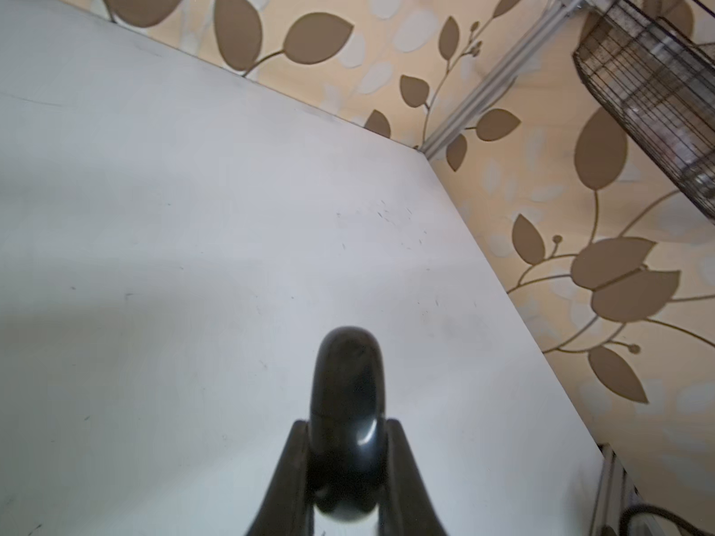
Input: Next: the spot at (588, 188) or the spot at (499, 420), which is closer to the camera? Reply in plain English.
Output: Checking the spot at (588, 188) against the spot at (499, 420), the one with less depth is the spot at (499, 420).
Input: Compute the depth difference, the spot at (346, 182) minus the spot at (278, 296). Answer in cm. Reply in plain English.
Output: The range offset of the spot at (346, 182) beyond the spot at (278, 296) is 18.6 cm.
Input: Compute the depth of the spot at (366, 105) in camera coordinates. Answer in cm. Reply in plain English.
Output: The camera sees the spot at (366, 105) at a depth of 61.5 cm.
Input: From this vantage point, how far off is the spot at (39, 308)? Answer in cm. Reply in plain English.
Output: The camera sees the spot at (39, 308) at a depth of 16.9 cm.
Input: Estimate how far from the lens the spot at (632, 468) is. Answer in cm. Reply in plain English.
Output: The spot at (632, 468) appears at a camera distance of 58.0 cm.
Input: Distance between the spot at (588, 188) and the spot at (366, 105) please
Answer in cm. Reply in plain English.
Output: Measured point to point, the spot at (588, 188) and the spot at (366, 105) are 47.1 cm apart.
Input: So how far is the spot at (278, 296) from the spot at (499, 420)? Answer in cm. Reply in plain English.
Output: The real-world distance between the spot at (278, 296) and the spot at (499, 420) is approximately 33.6 cm.
